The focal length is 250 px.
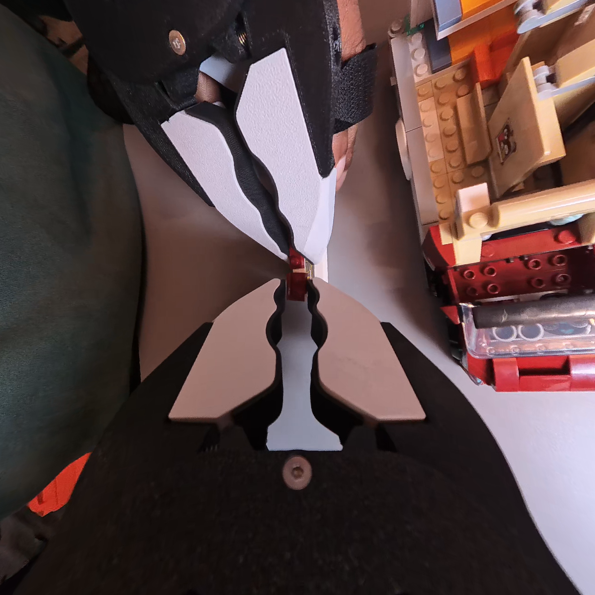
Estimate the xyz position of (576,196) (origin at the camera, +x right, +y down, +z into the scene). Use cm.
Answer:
(7.6, -2.8, 6.8)

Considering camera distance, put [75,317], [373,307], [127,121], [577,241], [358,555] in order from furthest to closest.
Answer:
[127,121] → [75,317] → [373,307] → [577,241] → [358,555]

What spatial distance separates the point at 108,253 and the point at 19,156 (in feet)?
0.262

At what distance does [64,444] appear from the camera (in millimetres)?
196

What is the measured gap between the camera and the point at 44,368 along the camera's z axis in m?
0.170

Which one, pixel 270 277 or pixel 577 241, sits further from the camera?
pixel 270 277

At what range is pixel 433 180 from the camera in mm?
127

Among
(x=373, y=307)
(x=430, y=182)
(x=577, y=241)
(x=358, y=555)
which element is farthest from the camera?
(x=373, y=307)

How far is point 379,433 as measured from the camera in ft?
0.204

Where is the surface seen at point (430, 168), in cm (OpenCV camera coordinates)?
(6.8, -6.6, 12.8)

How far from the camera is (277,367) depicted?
7.7 cm

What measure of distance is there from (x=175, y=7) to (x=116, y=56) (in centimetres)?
3.2

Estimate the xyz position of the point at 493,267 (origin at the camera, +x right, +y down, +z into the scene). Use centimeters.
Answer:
(8.9, -1.3, 11.3)

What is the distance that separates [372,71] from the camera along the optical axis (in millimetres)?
97

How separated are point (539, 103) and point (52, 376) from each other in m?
0.290

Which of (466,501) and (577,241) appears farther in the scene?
(577,241)

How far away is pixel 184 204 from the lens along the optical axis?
0.716ft

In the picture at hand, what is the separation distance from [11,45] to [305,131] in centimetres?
26.0

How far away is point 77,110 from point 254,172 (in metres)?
0.231

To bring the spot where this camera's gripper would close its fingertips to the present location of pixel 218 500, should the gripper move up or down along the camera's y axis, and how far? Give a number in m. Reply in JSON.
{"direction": "down", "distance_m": 0.046}

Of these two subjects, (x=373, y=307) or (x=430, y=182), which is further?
(x=373, y=307)

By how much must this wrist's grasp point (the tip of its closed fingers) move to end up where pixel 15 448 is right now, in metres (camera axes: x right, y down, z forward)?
(-0.183, 0.106, 0.018)

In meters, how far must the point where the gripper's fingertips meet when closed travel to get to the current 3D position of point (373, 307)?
0.054

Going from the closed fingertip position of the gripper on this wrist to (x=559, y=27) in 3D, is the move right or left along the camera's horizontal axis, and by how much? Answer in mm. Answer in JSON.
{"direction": "right", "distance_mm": 93}

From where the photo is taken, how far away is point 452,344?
0.409 ft

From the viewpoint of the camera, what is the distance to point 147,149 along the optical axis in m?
0.233

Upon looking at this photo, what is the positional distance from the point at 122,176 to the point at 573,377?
0.340 metres
